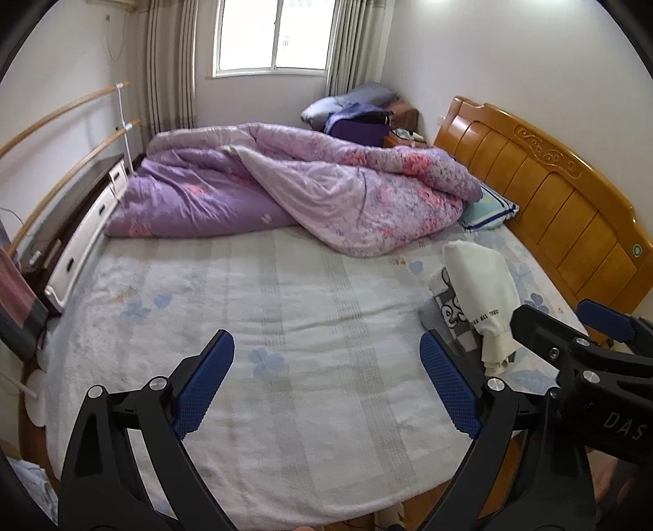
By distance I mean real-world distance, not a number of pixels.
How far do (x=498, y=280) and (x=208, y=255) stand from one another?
862mm

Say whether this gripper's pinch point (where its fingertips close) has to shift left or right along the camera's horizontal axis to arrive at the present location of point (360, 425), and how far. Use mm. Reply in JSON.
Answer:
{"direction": "right", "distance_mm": 75}

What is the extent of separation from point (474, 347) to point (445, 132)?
66.18 inches

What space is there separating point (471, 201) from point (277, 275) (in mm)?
912

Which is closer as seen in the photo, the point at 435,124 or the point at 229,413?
the point at 229,413

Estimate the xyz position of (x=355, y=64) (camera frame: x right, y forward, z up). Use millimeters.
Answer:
(343, 2289, 2380)

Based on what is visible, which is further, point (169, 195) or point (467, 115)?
point (467, 115)

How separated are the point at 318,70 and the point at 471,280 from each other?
3078 millimetres

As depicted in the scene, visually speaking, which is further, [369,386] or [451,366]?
[369,386]

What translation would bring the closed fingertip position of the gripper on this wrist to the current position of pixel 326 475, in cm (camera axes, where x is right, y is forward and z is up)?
(0.0, 23.9, -39.6)

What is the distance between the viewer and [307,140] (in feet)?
3.730

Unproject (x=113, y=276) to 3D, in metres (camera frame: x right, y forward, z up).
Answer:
(-0.711, 0.606, -0.044)

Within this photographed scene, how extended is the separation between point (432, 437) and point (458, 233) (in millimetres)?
890

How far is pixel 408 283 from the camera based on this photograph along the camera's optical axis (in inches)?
31.00

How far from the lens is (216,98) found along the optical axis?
2270mm

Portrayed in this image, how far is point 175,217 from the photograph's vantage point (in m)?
0.760

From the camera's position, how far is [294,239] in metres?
0.868

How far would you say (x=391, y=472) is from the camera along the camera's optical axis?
380 millimetres

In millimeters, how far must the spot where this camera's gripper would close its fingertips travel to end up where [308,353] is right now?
485

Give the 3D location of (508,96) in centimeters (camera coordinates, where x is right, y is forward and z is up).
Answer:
(117.9, 101.4, 107.9)

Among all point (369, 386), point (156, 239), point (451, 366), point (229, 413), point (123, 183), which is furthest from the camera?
point (123, 183)

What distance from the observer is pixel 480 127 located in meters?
1.255

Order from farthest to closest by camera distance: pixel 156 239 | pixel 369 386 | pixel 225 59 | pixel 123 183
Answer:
pixel 225 59 → pixel 123 183 → pixel 156 239 → pixel 369 386

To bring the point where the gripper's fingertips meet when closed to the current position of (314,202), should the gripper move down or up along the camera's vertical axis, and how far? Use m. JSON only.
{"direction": "up", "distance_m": 0.249}

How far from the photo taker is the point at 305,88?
2.476 m

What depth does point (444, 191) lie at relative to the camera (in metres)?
0.962

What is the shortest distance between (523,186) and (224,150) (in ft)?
5.056
